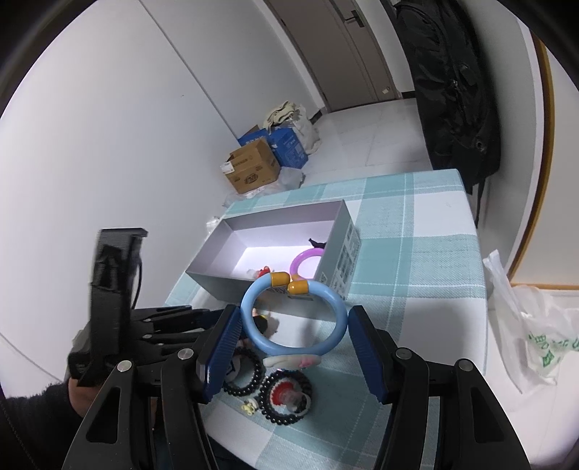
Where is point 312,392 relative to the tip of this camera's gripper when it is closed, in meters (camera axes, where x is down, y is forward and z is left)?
(0.079, 0.026, -0.012)

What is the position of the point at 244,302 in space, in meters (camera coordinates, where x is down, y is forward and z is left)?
(0.028, 0.119, 0.029)

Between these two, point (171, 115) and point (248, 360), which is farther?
point (171, 115)

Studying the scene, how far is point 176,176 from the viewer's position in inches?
38.98

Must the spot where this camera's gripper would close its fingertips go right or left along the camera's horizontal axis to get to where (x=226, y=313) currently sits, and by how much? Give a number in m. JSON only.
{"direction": "left", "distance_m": 0.036}

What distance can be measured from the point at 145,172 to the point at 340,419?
115.8 cm

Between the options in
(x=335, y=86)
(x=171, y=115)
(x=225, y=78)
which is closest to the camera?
(x=171, y=115)

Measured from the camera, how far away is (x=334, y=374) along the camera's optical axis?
0.520 ft

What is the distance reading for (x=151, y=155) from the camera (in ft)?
2.802

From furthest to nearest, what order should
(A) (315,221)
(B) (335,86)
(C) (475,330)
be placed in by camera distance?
1. (B) (335,86)
2. (A) (315,221)
3. (C) (475,330)

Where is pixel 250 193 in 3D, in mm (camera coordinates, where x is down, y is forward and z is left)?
(-325, 1214, 261)

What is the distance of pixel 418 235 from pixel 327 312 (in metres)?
0.125

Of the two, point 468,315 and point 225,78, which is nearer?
point 468,315

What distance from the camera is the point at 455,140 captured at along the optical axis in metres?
0.297

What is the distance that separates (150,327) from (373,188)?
1.027ft

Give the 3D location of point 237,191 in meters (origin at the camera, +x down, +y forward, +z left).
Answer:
(-0.351, 1.254, 0.345)

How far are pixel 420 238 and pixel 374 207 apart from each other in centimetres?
8.2

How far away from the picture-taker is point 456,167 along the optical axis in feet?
1.115

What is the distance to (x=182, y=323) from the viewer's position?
0.185m

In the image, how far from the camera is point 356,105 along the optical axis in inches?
79.22

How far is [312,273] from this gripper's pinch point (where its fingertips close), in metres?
0.115

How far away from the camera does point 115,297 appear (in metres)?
0.099

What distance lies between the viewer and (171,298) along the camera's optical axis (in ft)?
1.114

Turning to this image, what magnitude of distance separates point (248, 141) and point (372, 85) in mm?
1563

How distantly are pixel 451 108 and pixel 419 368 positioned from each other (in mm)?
417

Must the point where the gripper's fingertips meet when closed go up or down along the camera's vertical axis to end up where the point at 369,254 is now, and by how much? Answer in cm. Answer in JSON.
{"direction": "up", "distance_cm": 3.3}

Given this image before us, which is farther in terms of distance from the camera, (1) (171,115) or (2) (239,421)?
(1) (171,115)
